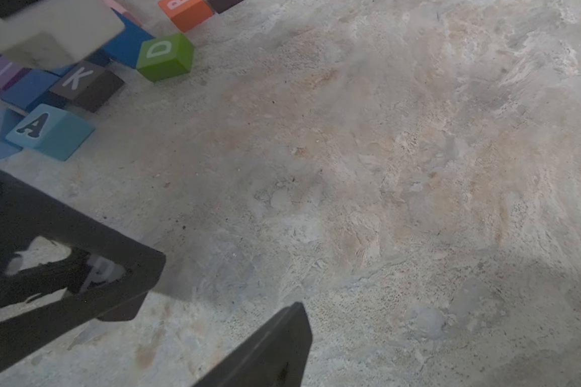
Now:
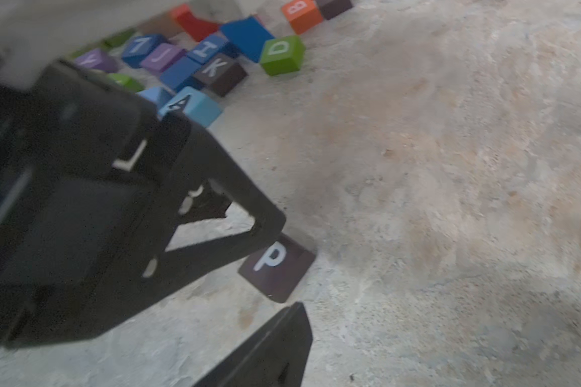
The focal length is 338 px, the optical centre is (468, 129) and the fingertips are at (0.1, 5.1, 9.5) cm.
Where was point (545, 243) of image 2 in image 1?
[467, 218]
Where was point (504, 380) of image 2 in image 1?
[435, 358]
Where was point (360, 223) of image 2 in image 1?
[274, 230]
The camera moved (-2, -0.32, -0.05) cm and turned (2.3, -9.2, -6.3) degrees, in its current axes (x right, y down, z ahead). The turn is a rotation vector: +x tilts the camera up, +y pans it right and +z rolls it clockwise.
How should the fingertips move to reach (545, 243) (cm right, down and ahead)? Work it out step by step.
Match in image 1: (467, 218)
Lens distortion: small
Corrected for the turn = (467, 218) rotated by (-2.3, 9.2, 6.3) degrees = (511, 236)
Parallax in x = 511 - 545 = -34 px
Pixels from centre = 511 - 468 = 43 px
Depth = (focal length * move right - pixels from centre * move ahead) / parallax = (338 * (-2) - 43 * (-0.05)) / (-34) = (-676 - (-2.15)) / (-34) = -673.85 / (-34) = 19.8 cm
Right of the camera ~ 4.5 cm
Down from the camera ~ 6.2 cm
From the fingertips = (right, down, depth) - fingertips = (4.5, 6.2, 19.8) - (0.1, 5.1, 9.5) = (4.4, 1.1, 10.3) cm
Is that point where the fingertips would close? no
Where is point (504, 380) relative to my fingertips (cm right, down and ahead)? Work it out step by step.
Match in image 1: (435, 358)
Lens distortion: small
Corrected for the turn = (435, 358) rotated by (-2.3, 9.2, 6.3) degrees = (463, 374)
Parallax in x = 463 - 504 = -41 px
Pixels from centre = 463 - 468 = -5 px
Depth = (focal length * move right - pixels from centre * move ahead) / parallax = (338 * (-2) - (-5) * (-0.05)) / (-41) = (-676 - 0.25) / (-41) = -676.25 / (-41) = 16.5 cm
Right of the camera ~ 1.8 cm
Down from the camera ~ 11.4 cm
From the fingertips = (right, down, depth) - fingertips = (1.8, 11.4, 16.5) - (0.1, 5.1, 9.5) = (1.7, 6.3, 7.0) cm
Is that point where the fingertips would close? no
